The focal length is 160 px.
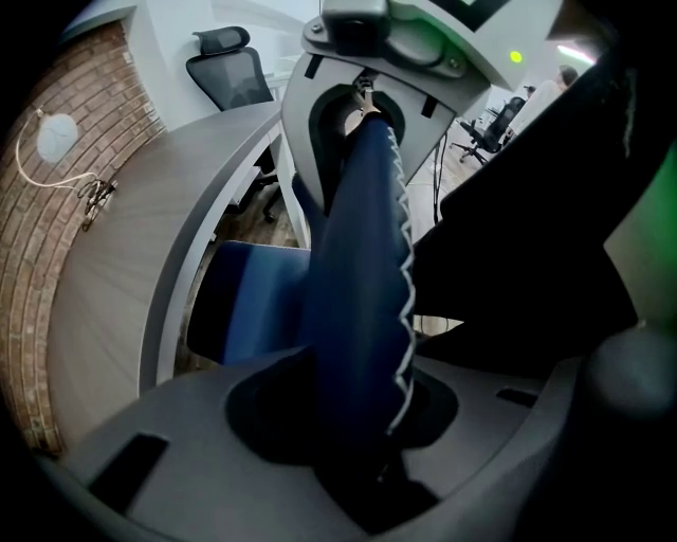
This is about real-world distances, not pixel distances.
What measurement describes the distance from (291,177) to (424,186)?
1314 mm

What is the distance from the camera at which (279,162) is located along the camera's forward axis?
0.430m

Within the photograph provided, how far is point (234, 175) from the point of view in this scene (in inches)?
8.34

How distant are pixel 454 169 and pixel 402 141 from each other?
7.185 feet

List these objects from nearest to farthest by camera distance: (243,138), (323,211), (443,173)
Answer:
(323,211), (243,138), (443,173)

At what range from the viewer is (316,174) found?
9.6 centimetres

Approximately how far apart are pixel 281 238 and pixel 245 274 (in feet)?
1.939

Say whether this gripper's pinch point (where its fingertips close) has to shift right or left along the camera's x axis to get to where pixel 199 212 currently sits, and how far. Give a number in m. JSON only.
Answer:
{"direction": "left", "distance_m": 0.175}

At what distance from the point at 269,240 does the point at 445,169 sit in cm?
195.2

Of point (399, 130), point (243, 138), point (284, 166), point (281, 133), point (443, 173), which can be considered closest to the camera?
point (399, 130)

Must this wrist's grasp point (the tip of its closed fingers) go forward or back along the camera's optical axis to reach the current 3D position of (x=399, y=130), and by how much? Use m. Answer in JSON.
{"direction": "back", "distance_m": 0.039}

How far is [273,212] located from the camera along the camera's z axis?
105.1 centimetres

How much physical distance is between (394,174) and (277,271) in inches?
16.81

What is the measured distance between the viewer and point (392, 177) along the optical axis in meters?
0.090

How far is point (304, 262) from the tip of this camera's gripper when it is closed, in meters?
0.385

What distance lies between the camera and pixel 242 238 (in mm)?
965

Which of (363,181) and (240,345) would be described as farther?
(240,345)

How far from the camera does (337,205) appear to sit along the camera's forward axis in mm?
104

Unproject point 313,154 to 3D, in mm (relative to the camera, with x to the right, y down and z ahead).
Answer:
(-16, -72, 86)

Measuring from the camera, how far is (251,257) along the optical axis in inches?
18.07

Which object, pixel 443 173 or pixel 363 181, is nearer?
pixel 363 181

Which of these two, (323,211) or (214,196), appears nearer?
(323,211)

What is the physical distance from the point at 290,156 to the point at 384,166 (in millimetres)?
482

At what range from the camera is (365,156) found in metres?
0.081

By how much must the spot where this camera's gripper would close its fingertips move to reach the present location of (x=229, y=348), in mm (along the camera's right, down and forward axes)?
(-307, 161, 247)

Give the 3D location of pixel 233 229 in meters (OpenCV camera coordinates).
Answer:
(-0.747, -0.288, 0.988)

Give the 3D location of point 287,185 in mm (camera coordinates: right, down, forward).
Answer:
(-186, -303, 519)
